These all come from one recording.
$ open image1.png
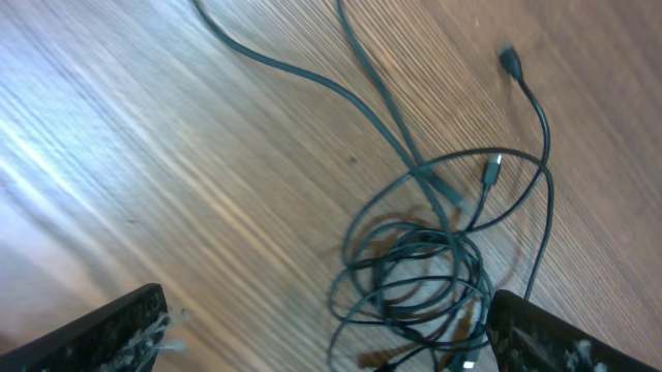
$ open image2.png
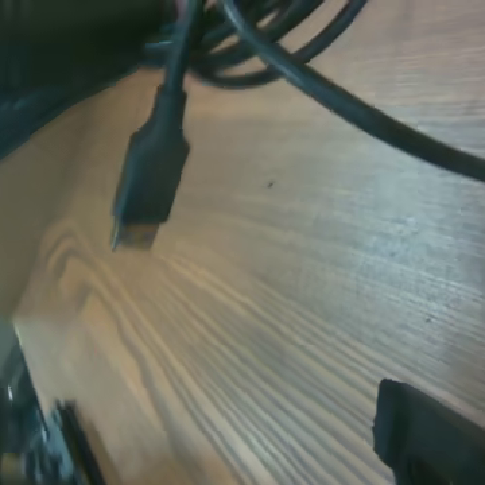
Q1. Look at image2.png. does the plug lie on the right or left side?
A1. left

